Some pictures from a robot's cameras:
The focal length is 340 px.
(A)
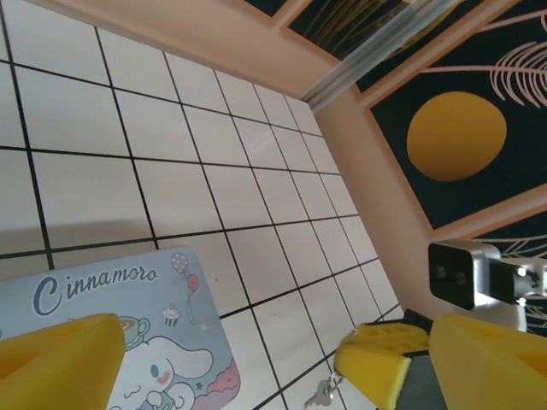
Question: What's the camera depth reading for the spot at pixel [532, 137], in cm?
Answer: 58.9 cm.

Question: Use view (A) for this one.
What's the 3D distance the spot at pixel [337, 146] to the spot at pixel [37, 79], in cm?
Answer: 60.8 cm.

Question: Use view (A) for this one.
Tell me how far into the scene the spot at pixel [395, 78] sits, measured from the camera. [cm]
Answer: 73.7 cm.

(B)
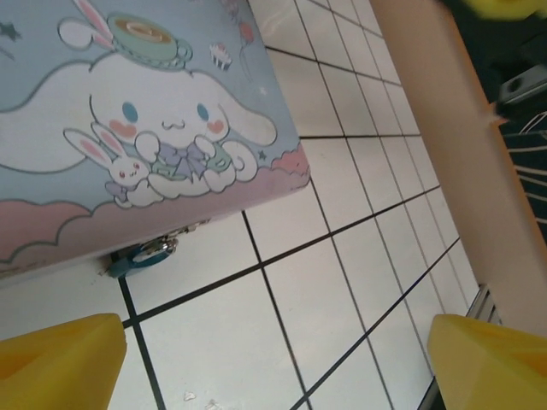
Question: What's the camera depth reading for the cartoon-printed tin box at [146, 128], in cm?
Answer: 12.9 cm.

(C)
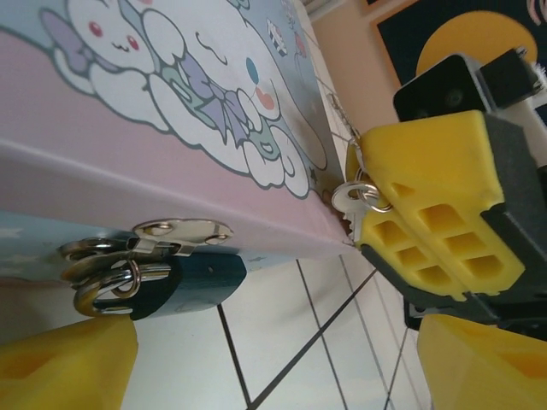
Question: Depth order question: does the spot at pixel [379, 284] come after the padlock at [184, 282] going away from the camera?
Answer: Yes.

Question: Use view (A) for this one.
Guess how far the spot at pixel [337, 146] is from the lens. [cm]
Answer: 80.5 cm.

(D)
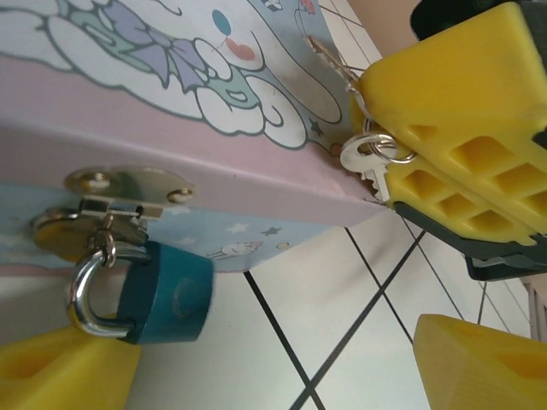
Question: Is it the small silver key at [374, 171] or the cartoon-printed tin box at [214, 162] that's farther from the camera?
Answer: The small silver key.

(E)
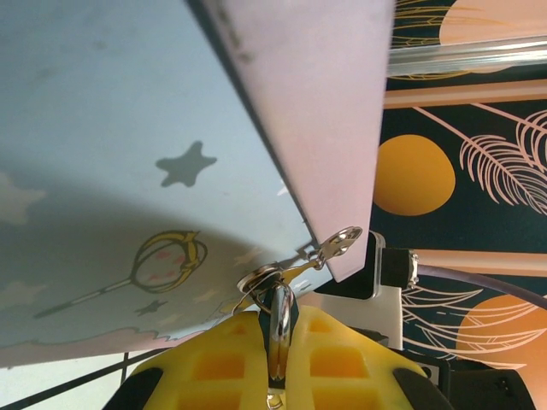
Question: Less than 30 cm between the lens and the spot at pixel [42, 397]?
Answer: Yes.

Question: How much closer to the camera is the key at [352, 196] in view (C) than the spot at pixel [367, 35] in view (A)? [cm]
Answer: 61.5 cm.

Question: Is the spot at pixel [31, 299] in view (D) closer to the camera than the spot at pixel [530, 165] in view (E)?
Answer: Yes.

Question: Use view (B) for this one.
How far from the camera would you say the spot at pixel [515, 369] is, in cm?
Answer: 6.3 cm.

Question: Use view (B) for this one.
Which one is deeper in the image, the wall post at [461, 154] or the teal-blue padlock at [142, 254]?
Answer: The wall post.

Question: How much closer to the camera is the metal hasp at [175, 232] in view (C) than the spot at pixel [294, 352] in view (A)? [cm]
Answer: 35.7 cm.

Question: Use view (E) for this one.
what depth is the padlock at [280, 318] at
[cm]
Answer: 7.5 cm.

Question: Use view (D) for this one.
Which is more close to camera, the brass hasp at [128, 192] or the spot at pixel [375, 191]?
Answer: The brass hasp at [128, 192].

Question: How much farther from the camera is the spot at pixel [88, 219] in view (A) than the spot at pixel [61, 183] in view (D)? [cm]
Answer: 26.4 cm.

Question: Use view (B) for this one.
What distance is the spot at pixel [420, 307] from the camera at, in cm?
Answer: 41.4 cm.

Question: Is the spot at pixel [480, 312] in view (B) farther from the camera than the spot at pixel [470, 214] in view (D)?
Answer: Yes.

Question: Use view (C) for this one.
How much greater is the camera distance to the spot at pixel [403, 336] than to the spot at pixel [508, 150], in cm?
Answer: 34.9 cm.

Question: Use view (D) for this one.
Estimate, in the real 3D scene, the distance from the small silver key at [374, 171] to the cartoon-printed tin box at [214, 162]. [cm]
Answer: 4.7 cm.

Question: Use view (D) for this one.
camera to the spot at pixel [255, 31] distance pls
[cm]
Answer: 9.4 cm.

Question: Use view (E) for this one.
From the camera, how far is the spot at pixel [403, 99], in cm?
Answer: 73.9 cm.

